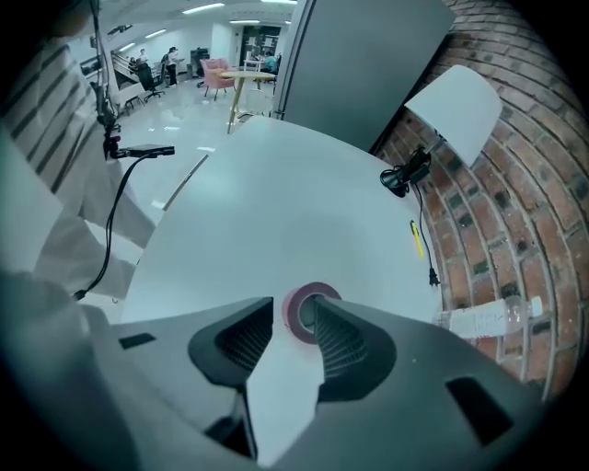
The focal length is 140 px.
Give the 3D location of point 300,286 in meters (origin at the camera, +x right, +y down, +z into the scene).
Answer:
(0.010, 0.077, 0.179)

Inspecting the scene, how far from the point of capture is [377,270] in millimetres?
217

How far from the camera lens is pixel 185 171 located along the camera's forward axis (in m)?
1.123

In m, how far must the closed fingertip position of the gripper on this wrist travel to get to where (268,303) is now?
0.016

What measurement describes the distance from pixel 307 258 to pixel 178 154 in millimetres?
1918

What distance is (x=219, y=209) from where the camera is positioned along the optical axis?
0.202 m

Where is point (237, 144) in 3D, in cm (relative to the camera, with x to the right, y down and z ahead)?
(-12.8, -19.6, 28.1)

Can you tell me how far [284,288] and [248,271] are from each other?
0.053m

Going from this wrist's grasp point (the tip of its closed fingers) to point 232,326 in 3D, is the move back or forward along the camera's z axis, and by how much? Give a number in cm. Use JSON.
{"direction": "back", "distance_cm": 5.2}

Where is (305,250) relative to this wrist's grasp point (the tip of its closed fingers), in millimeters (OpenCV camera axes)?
(25, -21, 98)

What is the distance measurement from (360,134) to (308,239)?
689 millimetres

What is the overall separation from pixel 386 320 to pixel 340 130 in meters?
0.778

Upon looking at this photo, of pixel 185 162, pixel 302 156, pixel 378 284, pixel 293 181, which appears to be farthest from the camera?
pixel 185 162

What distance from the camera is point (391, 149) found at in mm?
548

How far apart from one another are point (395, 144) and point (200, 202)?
2.659ft

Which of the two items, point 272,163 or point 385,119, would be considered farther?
point 385,119

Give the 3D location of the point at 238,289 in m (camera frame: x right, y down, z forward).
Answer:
(-0.068, 0.075, 0.160)

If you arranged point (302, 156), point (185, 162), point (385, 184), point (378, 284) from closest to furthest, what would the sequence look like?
point (378, 284)
point (302, 156)
point (385, 184)
point (185, 162)

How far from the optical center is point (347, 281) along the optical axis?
0.648ft

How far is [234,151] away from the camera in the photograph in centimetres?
26.8

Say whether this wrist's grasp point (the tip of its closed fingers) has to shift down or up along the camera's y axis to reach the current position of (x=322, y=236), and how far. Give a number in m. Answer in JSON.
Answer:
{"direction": "up", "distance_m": 0.041}

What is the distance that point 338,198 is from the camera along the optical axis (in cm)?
27.2

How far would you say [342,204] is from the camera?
26.6 cm

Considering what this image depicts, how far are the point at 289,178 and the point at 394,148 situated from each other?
631 mm

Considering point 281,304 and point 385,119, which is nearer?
point 281,304

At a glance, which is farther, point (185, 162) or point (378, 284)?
point (185, 162)

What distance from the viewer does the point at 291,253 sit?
19.8cm
